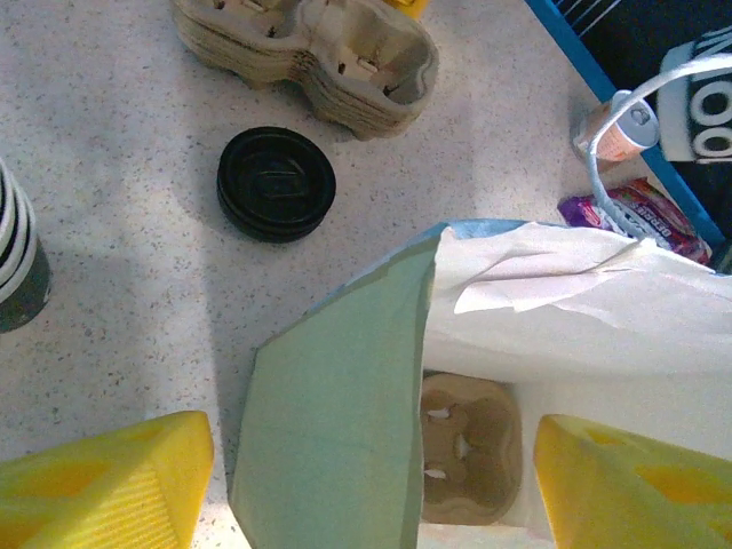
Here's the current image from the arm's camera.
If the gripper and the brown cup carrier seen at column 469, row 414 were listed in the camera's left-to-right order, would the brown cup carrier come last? yes
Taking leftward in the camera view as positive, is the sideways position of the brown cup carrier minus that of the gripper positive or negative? negative
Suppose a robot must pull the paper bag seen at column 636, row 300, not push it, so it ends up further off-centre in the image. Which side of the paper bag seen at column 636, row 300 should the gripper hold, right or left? right
